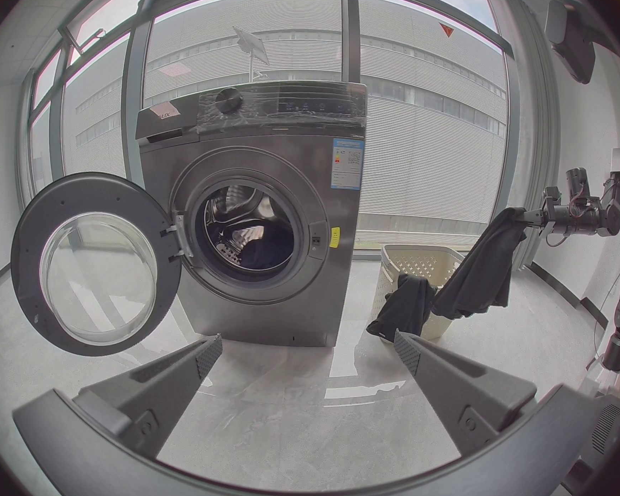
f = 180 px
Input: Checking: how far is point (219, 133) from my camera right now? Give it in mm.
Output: That's 338 millimetres.
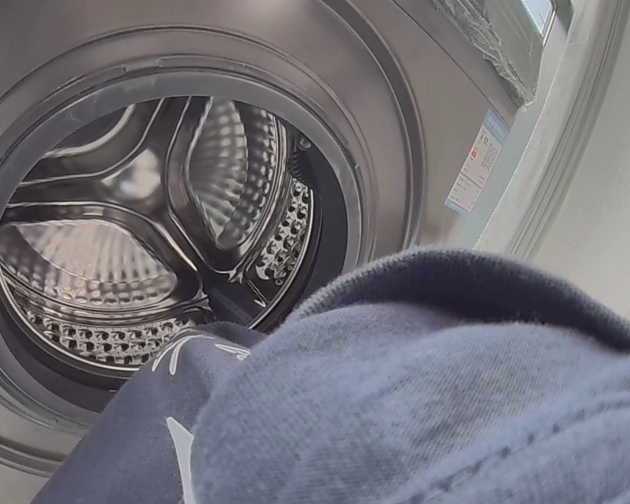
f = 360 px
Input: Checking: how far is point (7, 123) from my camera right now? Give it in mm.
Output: That's 140 millimetres.
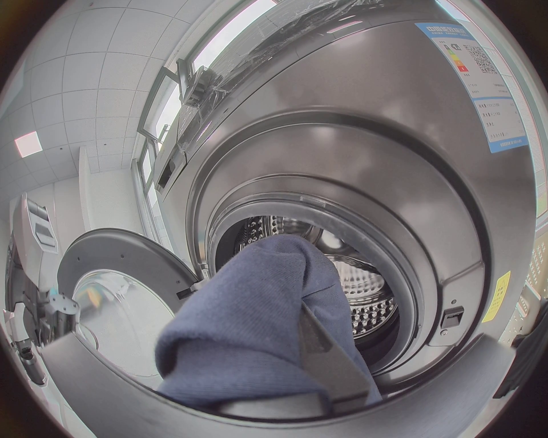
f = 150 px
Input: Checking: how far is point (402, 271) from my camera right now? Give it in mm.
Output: That's 89 millimetres.
